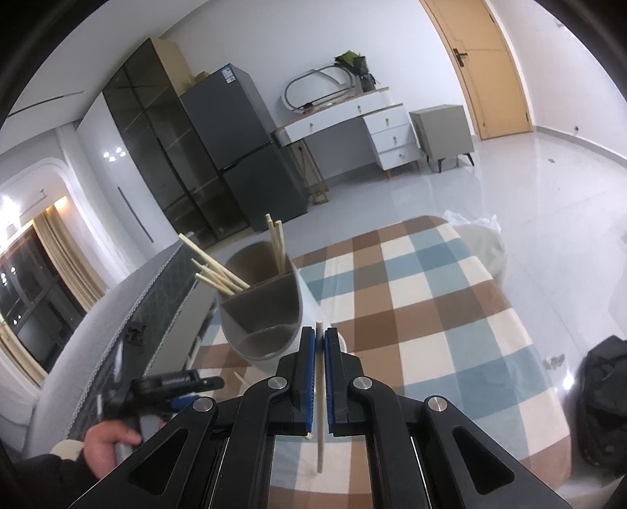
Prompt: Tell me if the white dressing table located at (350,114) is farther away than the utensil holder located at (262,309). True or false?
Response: true

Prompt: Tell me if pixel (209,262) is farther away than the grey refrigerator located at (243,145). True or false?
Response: false

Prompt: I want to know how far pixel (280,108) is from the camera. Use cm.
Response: 183.8 centimetres

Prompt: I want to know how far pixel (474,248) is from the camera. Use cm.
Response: 58.5 centimetres

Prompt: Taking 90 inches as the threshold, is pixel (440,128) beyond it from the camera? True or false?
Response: false

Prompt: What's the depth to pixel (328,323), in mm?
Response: 386 millimetres

